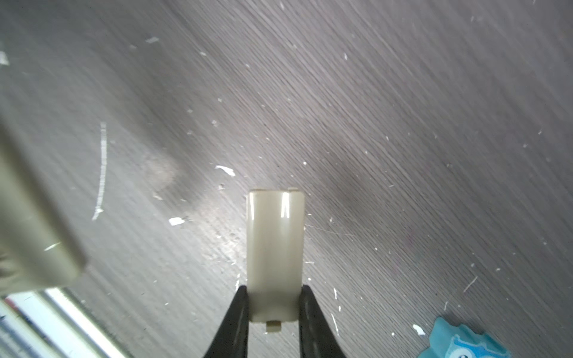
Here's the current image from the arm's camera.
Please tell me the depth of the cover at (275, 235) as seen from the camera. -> approx. 8.1 cm
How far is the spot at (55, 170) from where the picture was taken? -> approx. 17.3 cm
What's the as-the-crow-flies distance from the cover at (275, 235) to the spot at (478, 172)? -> approx. 18.6 cm
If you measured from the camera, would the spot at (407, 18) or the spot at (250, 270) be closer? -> the spot at (250, 270)
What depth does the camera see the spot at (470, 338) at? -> approx. 16.3 cm
